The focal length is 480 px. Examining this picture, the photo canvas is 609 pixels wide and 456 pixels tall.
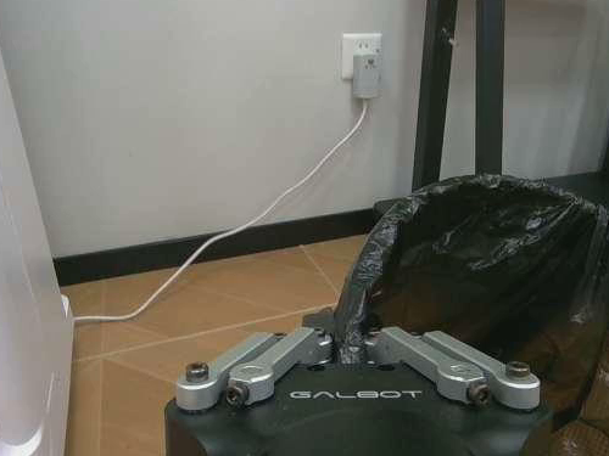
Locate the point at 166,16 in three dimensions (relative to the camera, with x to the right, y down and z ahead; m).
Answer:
(-0.231, -0.354, 0.793)

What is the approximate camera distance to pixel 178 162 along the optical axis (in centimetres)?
90.4

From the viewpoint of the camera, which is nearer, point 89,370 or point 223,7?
point 89,370

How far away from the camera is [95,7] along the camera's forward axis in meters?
0.76

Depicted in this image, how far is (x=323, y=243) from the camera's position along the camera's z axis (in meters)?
1.07

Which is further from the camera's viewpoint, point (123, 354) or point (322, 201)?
point (322, 201)

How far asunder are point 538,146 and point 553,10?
322mm

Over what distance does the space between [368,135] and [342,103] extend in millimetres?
95

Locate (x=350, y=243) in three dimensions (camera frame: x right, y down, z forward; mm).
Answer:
(102, 35, 1064)

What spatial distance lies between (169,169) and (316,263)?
34.4cm

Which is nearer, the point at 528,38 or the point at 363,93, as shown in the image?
the point at 363,93

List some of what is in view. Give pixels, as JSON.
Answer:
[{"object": "bin", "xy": [497, 280]}]

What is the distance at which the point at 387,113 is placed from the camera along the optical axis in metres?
1.01

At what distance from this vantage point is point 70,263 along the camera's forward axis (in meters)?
0.91

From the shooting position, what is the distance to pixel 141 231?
36.87 inches

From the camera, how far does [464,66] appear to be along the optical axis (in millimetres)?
1025

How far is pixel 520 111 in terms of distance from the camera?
1.12 metres

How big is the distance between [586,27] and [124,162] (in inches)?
42.21
